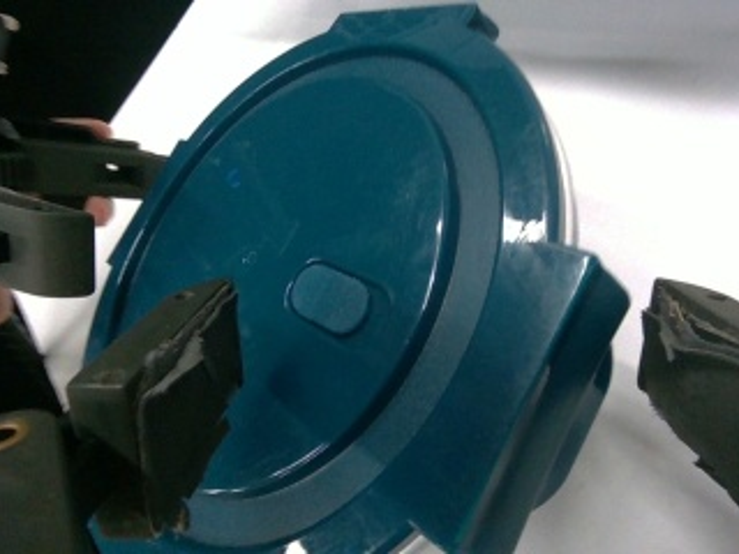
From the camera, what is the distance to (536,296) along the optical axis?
7.7cm

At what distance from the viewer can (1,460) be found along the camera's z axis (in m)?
0.057

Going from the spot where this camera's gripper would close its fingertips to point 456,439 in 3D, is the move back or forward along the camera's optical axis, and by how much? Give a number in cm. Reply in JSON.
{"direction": "back", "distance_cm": 3.4}

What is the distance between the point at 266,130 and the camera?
14.2cm

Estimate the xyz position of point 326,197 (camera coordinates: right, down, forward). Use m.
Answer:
(-0.010, -0.018, 0.117)

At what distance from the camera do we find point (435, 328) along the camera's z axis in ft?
0.290

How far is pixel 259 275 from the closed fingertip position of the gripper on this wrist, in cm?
4.2

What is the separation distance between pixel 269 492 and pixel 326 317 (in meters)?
0.035

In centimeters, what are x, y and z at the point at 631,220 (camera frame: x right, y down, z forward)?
(7.8, -1.7, 14.6)

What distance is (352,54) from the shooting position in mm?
133

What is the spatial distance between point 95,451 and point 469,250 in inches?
2.51

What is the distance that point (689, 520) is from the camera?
11.4 cm

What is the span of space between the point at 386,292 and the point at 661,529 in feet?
0.299

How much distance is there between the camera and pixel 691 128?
0.472 ft

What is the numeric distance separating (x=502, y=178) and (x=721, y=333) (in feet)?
0.140

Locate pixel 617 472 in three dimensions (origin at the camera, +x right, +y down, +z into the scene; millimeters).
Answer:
(64, 51, 126)

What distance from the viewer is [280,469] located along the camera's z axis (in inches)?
3.79

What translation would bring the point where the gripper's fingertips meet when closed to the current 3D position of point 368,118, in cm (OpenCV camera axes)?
(-1.5, -4.6, 0.6)

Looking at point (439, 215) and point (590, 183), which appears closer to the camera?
point (439, 215)

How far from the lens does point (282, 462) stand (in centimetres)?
9.6

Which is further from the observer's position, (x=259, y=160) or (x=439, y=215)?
(x=259, y=160)

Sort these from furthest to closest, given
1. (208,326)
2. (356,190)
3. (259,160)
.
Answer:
(259,160)
(356,190)
(208,326)

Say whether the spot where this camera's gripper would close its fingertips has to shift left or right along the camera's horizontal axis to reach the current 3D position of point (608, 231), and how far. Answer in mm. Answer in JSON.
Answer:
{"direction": "right", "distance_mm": 58}

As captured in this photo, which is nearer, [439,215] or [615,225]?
[439,215]

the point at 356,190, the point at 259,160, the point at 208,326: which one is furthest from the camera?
the point at 259,160

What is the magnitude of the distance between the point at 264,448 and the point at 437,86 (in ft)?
0.278

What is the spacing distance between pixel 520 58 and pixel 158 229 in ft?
0.485
